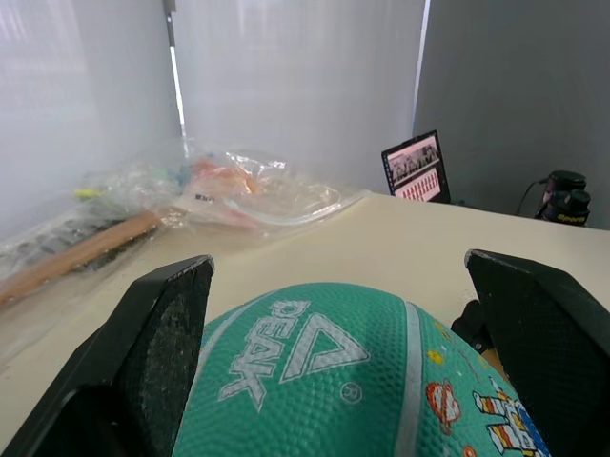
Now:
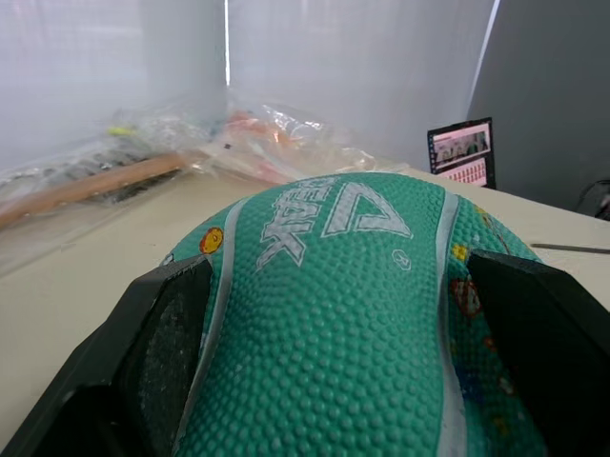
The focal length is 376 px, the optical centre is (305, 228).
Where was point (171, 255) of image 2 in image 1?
hidden
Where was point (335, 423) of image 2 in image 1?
out of view
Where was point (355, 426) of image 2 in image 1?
out of view
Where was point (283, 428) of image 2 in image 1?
out of view
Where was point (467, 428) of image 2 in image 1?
out of view
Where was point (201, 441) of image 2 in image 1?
out of view
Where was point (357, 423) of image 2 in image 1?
out of view
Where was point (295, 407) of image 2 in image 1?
out of view
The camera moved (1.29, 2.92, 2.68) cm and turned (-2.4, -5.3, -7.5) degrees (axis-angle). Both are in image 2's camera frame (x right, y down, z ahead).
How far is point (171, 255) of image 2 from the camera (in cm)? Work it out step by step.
Same point in image 1: hidden, so can't triangulate
Estimated depth ≈ 13.0 cm
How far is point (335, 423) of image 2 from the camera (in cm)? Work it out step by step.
Same point in image 1: out of view, so can't triangulate
Estimated depth ≈ 6.3 cm
